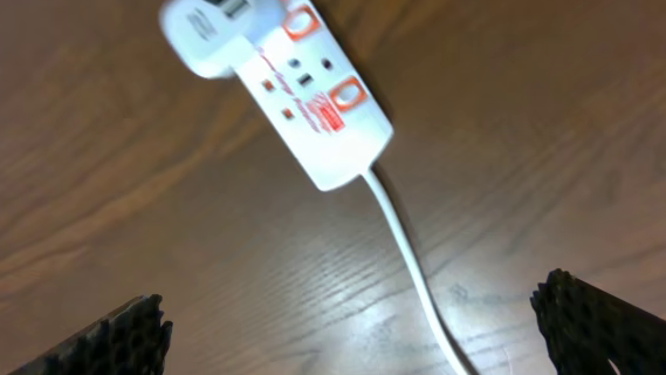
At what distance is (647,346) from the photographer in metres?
0.061

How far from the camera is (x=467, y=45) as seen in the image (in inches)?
9.91

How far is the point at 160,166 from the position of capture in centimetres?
29.5

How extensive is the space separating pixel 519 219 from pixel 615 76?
0.375ft

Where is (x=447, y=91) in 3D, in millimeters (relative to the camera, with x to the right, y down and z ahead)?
(79, -66, 260)

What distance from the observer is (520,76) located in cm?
25.3

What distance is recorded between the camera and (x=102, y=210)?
1.016ft

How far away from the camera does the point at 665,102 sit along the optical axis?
0.815 ft

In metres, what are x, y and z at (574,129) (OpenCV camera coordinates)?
(0.167, -0.040, 0.258)

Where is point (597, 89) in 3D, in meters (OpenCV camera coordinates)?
(0.178, -0.066, 0.250)

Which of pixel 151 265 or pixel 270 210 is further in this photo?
pixel 151 265

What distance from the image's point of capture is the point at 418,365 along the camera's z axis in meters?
0.316

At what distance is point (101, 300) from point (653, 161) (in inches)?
17.52

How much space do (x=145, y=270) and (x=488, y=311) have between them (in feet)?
0.922

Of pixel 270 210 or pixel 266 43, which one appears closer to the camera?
pixel 266 43

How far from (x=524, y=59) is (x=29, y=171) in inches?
15.22

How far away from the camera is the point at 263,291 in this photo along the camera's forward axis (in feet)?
1.027

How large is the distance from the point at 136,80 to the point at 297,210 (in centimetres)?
15.4

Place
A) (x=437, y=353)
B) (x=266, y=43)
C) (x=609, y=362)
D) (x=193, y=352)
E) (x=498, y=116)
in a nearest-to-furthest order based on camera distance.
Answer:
(x=609, y=362), (x=266, y=43), (x=498, y=116), (x=437, y=353), (x=193, y=352)

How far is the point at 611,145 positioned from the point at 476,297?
0.475ft

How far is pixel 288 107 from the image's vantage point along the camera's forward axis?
248 millimetres

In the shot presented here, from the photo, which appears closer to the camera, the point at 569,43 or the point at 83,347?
the point at 83,347

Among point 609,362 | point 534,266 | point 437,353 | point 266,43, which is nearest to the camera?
point 609,362
